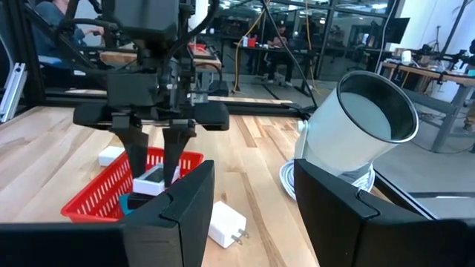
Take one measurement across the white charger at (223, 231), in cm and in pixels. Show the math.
Real size ~ 4.3 cm
Opposite edges: (216, 242), (237, 212)
Apparent size = sqrt((237 - 216)**2 + (242 - 212)**2) = 37 px
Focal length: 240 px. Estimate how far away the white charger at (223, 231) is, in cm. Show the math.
Depth = focal length * real size / apparent size = 240 * 4.3 / 37 = 27.9 cm
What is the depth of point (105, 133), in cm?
52.3
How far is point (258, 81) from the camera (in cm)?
446.6
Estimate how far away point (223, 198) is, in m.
0.365
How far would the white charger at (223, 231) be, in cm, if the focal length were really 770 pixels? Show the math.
Depth = focal length * real size / apparent size = 770 * 4.3 / 37 = 89.5 cm
